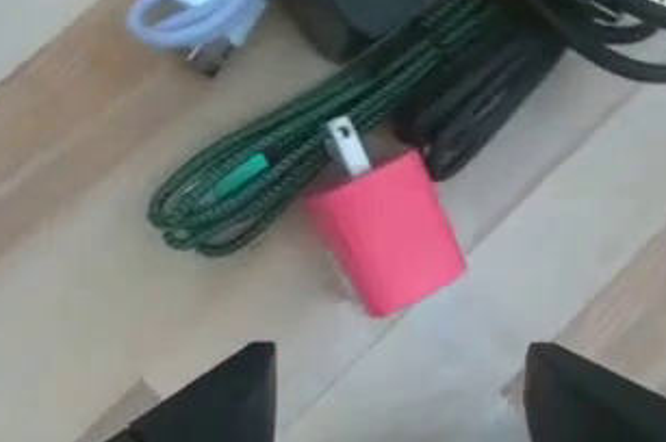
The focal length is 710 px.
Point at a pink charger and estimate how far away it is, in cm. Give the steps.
Position in the image: (385, 230)
Edge pixels: (332, 120), (421, 298)
Apparent span = sqrt((421 - 332)^2 + (298 - 120)^2) = 199 px
Real span: about 5.5 cm
Depth = focal length * real span / apparent span = 710 * 5.5 / 199 = 19.6 cm
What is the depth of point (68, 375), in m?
0.209
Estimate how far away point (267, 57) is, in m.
0.214
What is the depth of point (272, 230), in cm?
21.9
